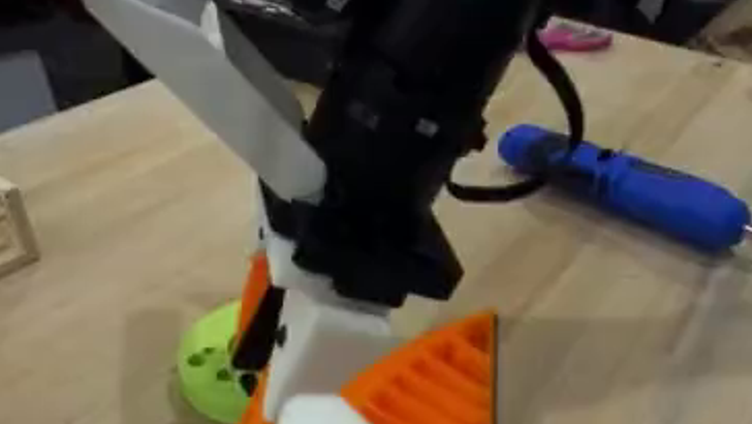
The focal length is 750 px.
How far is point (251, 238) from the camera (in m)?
0.51
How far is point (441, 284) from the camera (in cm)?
28.2
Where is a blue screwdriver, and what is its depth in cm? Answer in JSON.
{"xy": [670, 201], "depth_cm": 53.7}
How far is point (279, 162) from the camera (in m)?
0.26
